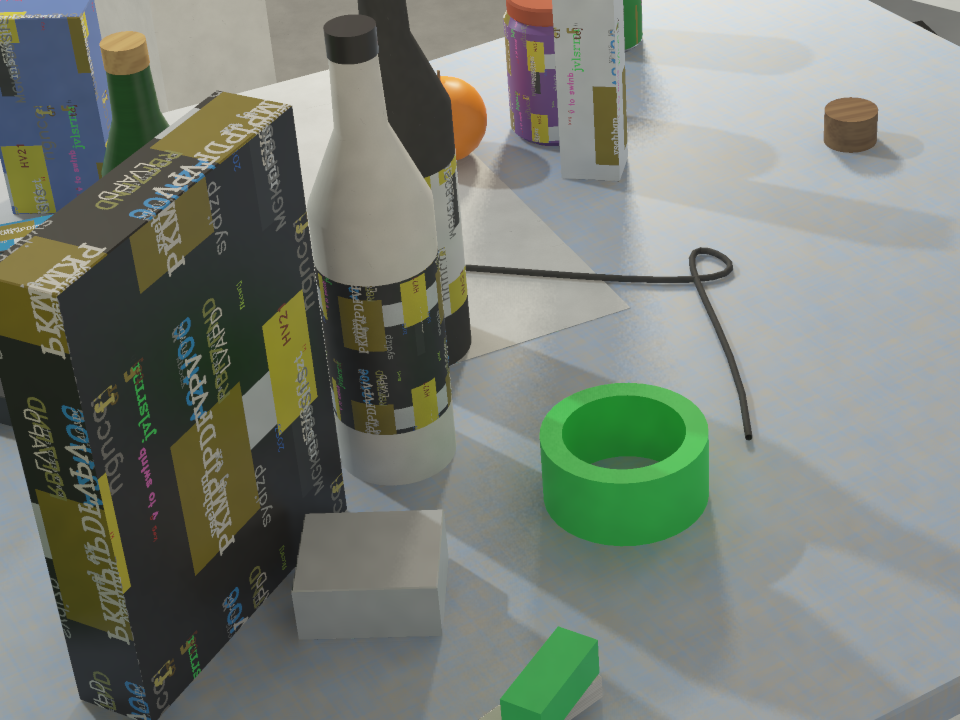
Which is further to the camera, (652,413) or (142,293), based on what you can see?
(652,413)

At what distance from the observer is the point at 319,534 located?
46.69 inches

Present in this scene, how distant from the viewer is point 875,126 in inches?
62.67

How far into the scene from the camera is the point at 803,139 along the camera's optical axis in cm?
161.8

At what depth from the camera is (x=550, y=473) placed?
1.221 metres

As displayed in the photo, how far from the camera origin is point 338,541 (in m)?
1.179

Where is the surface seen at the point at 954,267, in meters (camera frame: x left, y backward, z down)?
(-0.340, -1.446, -0.066)

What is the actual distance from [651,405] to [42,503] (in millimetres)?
397

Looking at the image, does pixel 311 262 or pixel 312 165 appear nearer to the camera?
pixel 311 262

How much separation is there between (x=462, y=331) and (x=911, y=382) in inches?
11.96

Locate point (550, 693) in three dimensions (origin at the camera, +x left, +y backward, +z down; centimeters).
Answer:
(-3.7, -105.7, 17.5)

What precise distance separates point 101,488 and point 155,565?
7.7cm

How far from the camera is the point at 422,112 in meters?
1.279

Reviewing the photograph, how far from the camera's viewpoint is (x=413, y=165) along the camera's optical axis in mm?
1194

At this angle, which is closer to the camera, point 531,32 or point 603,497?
point 603,497

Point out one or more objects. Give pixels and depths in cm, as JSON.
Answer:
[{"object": "box", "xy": [371, 575], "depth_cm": 115.2}, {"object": "bottle", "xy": [378, 279], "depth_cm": 119.4}]

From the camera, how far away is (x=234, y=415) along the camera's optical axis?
3.678ft
